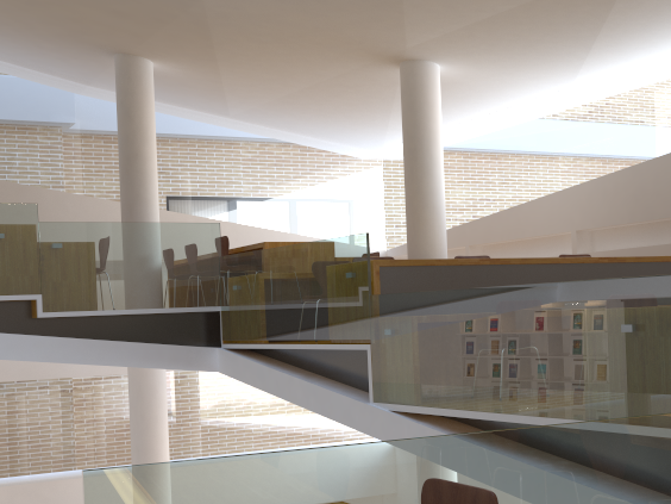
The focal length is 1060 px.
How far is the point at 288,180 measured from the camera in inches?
603

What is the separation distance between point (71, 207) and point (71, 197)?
137 millimetres

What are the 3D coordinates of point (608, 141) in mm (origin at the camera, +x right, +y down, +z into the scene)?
(2955, -1198, 11341)

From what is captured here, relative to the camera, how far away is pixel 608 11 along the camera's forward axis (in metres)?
9.13

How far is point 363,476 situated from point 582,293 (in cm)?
273

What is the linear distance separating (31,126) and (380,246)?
519 cm

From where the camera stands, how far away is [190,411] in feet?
47.3

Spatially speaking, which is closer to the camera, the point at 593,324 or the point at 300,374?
the point at 593,324

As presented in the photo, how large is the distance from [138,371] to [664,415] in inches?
356

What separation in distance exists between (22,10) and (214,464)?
9.27 metres

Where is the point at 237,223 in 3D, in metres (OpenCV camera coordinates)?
(-1.34, -0.39, 14.67)

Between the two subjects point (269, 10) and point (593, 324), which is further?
point (269, 10)

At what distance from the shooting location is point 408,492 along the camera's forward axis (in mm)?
3349

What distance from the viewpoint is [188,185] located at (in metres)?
14.7

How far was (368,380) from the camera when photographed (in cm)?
801

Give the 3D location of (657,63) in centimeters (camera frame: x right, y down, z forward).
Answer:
(327, -191, 1067)

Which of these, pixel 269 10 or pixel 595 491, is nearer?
pixel 595 491

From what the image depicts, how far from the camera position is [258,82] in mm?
12758

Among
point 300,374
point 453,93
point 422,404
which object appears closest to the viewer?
point 422,404

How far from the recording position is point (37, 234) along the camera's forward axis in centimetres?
911

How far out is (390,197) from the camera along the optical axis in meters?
15.8

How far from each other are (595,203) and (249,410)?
19.6 feet

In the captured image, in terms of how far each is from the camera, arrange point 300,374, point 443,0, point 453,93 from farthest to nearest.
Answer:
point 453,93 > point 443,0 > point 300,374
